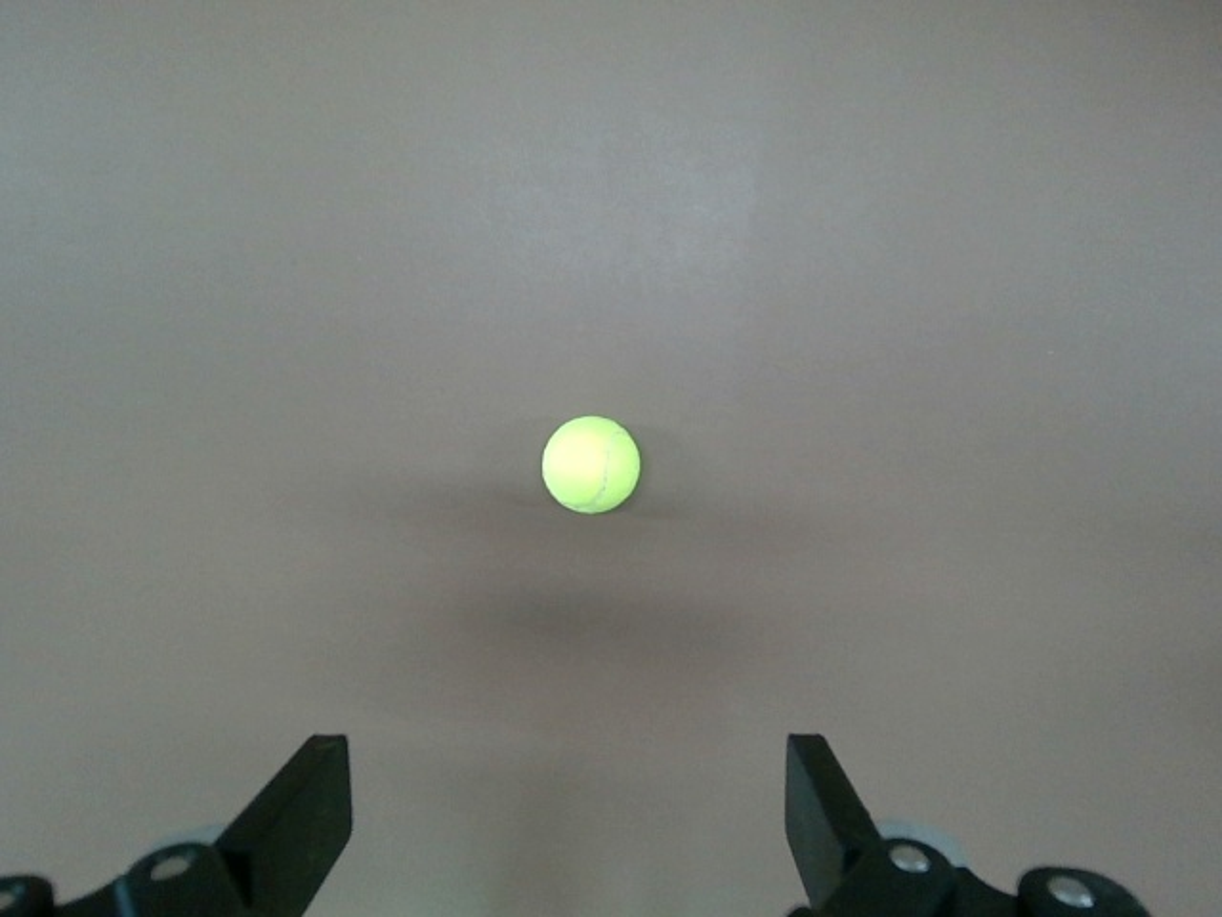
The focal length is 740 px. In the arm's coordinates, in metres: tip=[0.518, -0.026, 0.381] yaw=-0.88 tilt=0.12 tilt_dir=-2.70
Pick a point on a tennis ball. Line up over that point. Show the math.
Tennis ball: pixel (592, 459)
Going straight down, the gripper lands at: (616, 459)
Offset right in the image ~ -0.015 m
Offset up in the image ~ 0.001 m
Image right, in the arm's axes = (cos(yaw), sin(yaw)) = (cos(-0.88), sin(-0.88)) = (0.637, -0.771)
Image up, in the arm's axes = (-sin(yaw), cos(yaw)) = (0.771, 0.637)
Move = offset right * image right + offset up * image up = -0.015 * (0.637, -0.771) + 0.001 * (0.771, 0.637) = (-0.009, 0.012) m
New position = tip + move = (0.518, -0.026) + (-0.009, 0.012) = (0.509, -0.014) m
Distance to move = sqrt((-0.009)**2 + 0.012**2) = 0.015 m
Lined up before moving (within 0.02 m)? 0.015 < 0.02, so yes
